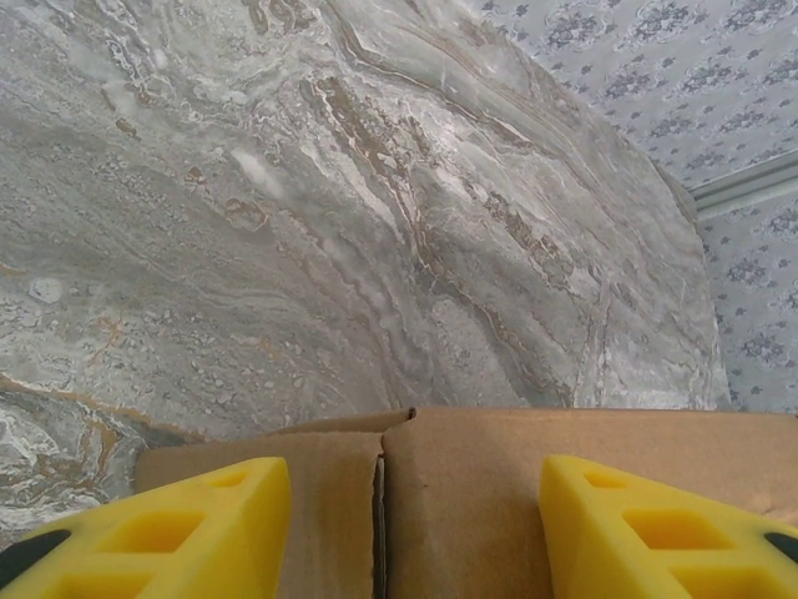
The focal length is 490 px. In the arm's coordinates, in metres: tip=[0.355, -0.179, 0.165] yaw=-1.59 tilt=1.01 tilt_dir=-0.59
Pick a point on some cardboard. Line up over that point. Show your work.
Cardboard: at (499, 499)
Where the gripper would land: (401, 484)
Offset right in the picture ≈ 0.018 m
Offset up in the picture ≈ -0.003 m
Picture right, in the arm's axes = (cos(yaw), sin(yaw)) = (cos(-1.59), sin(-1.59)) = (-0.019, -1.000)
Picture up, in the arm's axes = (-sin(yaw), cos(yaw)) = (1.000, -0.019)
Move = offset right * picture right + offset up * picture up = 0.018 * (-0.019, -1.000) + (-0.003) * (1.000, -0.019) = (-0.003, -0.018) m
Target = tip + move = (0.355, -0.179) + (-0.003, -0.018) = (0.352, -0.197) m
Length of the move = sqrt((-0.003)^2 + (-0.018)^2) = 0.018 m
Lined up before moving (within 0.02 m)? 0.018 < 0.02, so yes
